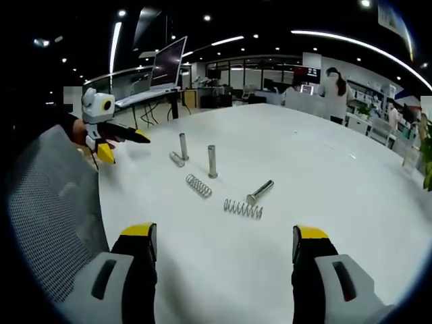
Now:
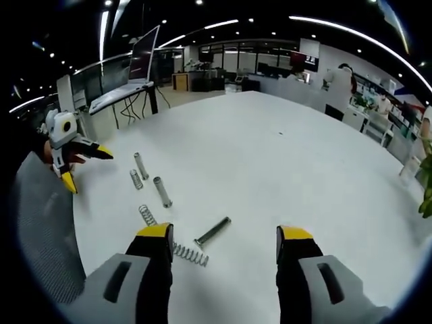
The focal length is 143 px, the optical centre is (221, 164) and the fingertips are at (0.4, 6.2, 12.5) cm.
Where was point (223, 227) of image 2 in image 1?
[268, 187]
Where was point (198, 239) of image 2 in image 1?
[252, 194]
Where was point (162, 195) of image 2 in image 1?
[211, 165]
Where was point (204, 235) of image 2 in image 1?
[257, 191]
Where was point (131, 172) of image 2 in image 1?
[170, 154]
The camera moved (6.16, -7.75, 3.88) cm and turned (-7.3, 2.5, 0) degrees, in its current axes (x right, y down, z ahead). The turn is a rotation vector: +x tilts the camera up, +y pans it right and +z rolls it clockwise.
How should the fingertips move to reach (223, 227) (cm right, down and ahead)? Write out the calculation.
Same point in image 1: (268, 187)
Lens distortion: small
Corrected for the turn = (268, 187) rotated by (7.3, -2.5, 0) degrees = (261, 168)
Disparity in y = 168 - 227 = -59 px
Pixels from centre = 168 - 164 = 4 px
Depth = (focal length * move down - pixels from centre * move ahead) / disparity = (143 * (-7.75) - 4 * 3.88) / (-59) = (-1108.25 - 15.52) / (-59) = -1123.77 / (-59) = 19.0 cm
Right of the camera ≈ 0.3 cm
Down from the camera ≈ 9.0 cm
Offset = (right, down, depth) - fingertips = (0.3, 9.0, 19.0) - (0.4, 6.2, 12.5) = (-0.1, 2.8, 6.5) cm
Between the fingers? no
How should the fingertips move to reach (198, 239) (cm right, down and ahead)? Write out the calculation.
Same point in image 1: (252, 194)
Lens distortion: too large to triangulate
Depth ≈ 16.6 cm
Right of the camera ≈ -3.0 cm
Down from the camera ≈ 9.8 cm
Offset = (right, down, depth) - fingertips = (-3.0, 9.8, 16.6) - (0.4, 6.2, 12.5) = (-3.4, 3.6, 4.1) cm
Between the fingers? no
